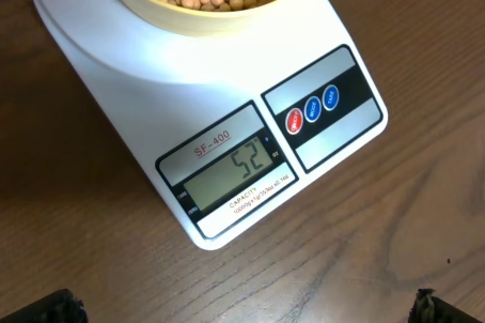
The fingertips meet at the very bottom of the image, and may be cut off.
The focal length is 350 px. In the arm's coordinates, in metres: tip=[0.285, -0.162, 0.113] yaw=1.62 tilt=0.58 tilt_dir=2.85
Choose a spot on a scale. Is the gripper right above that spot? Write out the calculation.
Scale: at (240, 110)
Spot straight below the gripper: (206, 265)
Offset right in the picture ≈ 0.016 m
Offset up in the picture ≈ 0.088 m
Picture right, in the arm's axes = (cos(yaw), sin(yaw)) = (cos(1.62), sin(1.62)) = (-0.049, 0.999)
Picture up, in the arm's axes = (-sin(yaw), cos(yaw)) = (-0.999, -0.049)
Move = offset right * picture right + offset up * picture up = 0.016 * (-0.049, 0.999) + 0.088 * (-0.999, -0.049) = (-0.089, 0.012) m
Target = tip + move = (0.285, -0.162) + (-0.089, 0.012) = (0.196, -0.150) m
Length of the move = sqrt((-0.089)^2 + 0.012^2) = 0.090 m
Lined up (within 0.02 m)? 0.090 >= 0.02, so no
